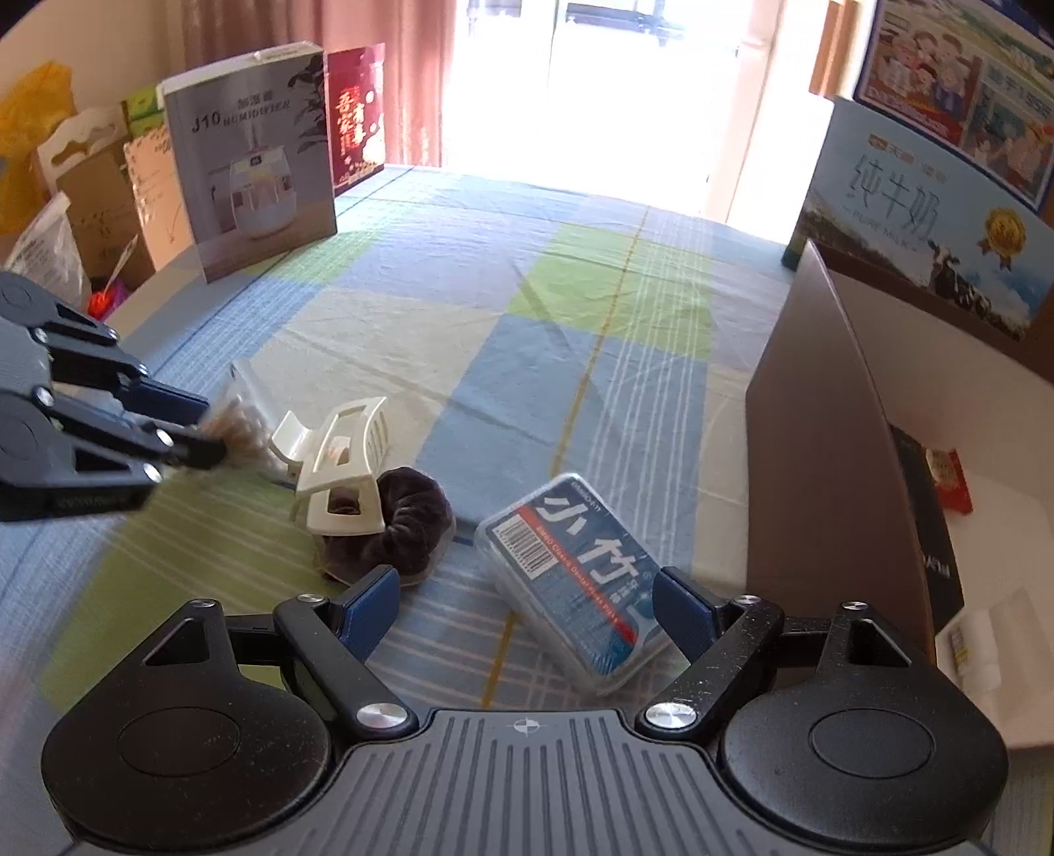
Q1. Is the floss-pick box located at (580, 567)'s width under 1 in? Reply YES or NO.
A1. NO

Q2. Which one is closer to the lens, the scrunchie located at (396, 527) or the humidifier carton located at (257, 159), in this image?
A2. scrunchie

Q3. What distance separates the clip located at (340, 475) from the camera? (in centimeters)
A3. 18.2

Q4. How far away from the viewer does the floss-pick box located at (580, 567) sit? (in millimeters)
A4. 188

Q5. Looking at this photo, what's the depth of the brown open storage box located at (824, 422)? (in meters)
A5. 0.170

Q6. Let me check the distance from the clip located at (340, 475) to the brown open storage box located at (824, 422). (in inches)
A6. 7.6

